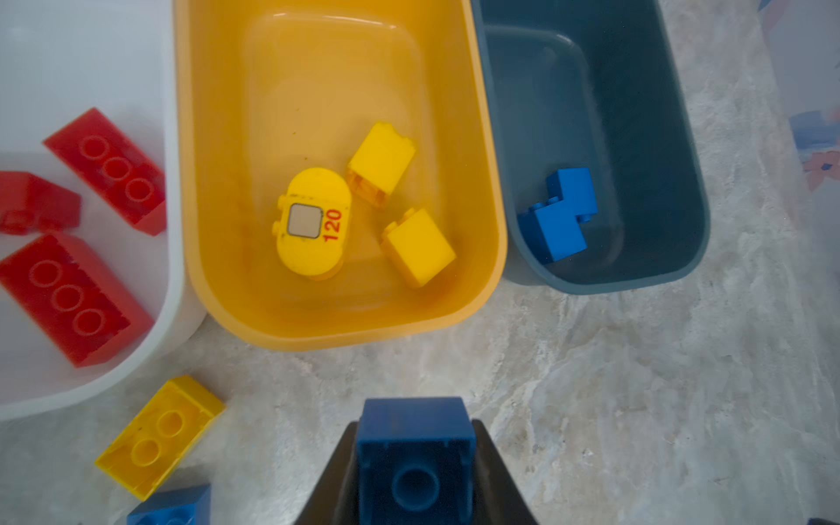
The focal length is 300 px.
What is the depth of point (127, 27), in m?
0.20
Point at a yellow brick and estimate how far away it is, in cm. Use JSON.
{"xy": [141, 458], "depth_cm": 15.6}
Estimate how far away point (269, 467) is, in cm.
18.7
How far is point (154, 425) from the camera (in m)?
0.16
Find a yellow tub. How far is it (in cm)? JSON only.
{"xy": [293, 73], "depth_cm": 22.1}
